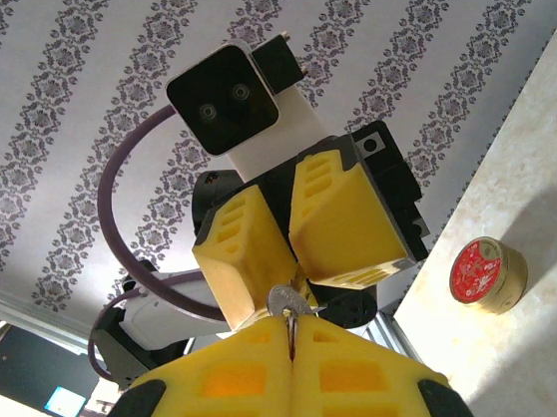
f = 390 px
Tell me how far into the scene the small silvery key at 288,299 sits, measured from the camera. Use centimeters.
9.9 cm.

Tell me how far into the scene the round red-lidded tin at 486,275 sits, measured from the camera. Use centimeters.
49.8 cm.

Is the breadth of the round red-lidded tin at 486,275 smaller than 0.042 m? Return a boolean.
False

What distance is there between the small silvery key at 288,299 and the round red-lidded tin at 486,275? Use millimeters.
480 mm.

